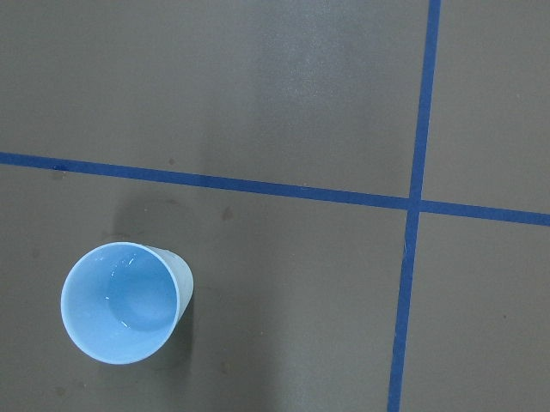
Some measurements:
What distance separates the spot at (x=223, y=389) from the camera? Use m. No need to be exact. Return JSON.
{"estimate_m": 0.33}
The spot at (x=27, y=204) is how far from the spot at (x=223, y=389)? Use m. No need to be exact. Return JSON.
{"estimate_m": 0.23}
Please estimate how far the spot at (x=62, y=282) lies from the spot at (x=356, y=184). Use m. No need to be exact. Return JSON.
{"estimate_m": 0.26}
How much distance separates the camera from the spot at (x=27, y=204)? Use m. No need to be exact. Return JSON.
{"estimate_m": 0.34}
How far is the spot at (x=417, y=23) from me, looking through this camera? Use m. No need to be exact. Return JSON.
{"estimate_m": 0.34}
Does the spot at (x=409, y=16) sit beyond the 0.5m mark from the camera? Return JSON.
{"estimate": false}
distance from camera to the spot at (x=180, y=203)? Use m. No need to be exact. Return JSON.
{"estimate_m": 0.34}
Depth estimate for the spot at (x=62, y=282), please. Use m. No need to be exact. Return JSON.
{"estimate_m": 0.34}
